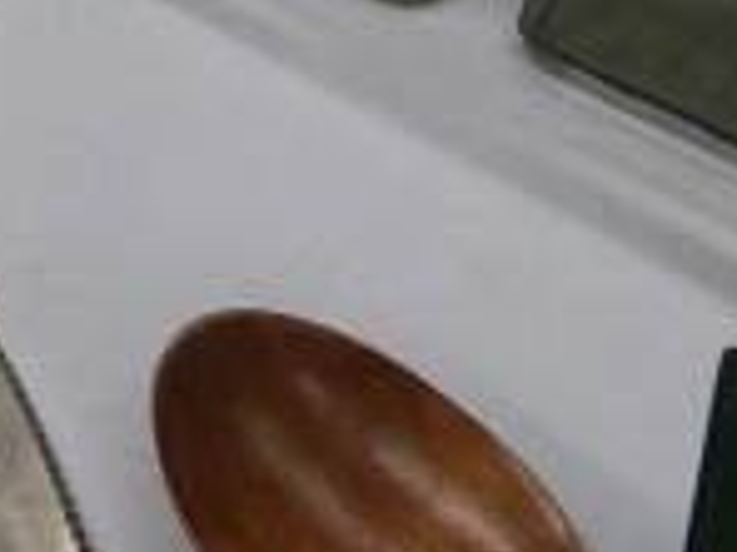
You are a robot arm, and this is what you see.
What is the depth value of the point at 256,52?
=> 22.1 cm from the camera.
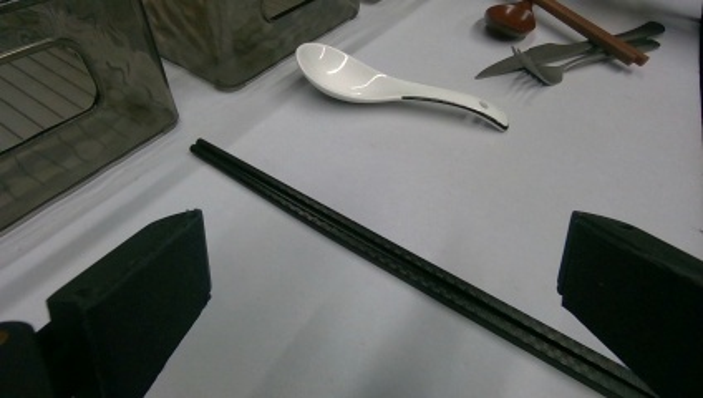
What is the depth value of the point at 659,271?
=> 6.3 cm from the camera.
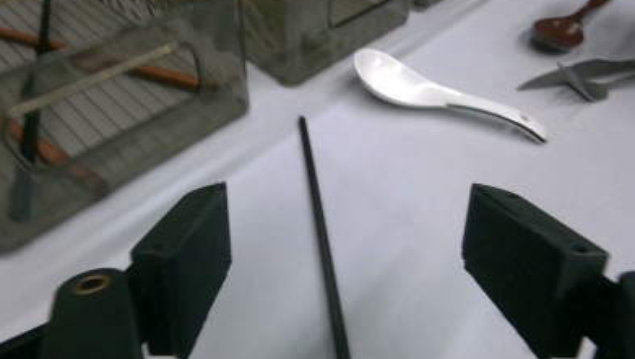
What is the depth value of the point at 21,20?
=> 27.8 cm from the camera.
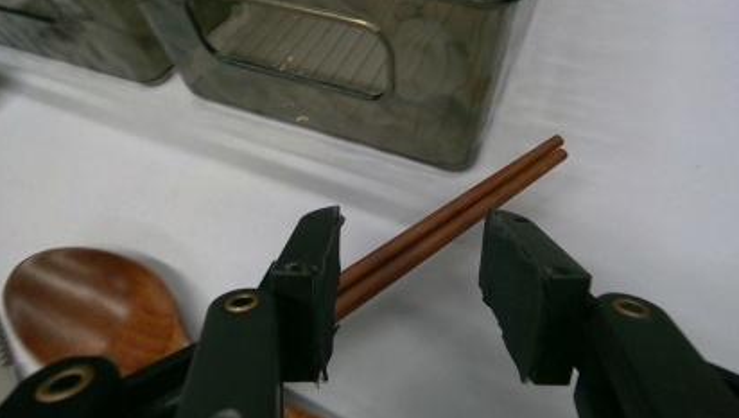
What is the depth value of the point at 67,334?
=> 12.8 cm from the camera.
